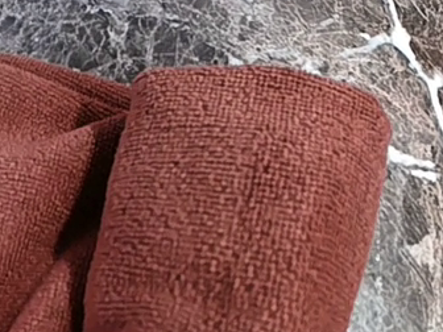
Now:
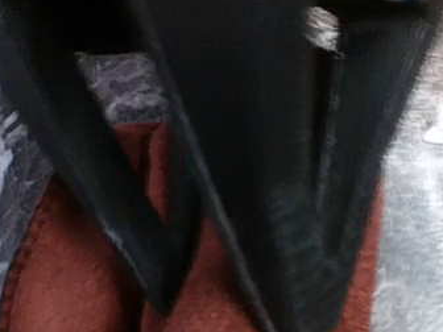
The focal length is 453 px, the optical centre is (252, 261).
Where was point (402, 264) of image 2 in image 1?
hidden
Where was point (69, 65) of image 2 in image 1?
moved
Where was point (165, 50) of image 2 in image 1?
moved
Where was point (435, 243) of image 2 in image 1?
hidden
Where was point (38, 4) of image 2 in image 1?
moved
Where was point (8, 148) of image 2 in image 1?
out of view
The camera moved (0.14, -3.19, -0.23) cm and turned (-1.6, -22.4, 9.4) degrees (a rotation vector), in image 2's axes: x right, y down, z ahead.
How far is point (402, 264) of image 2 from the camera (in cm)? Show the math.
In image 1: hidden, so can't triangulate
Depth ≈ 13.5 cm
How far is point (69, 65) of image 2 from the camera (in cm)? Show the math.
In image 1: it moved, so can't triangulate
Depth ≈ 7.5 cm
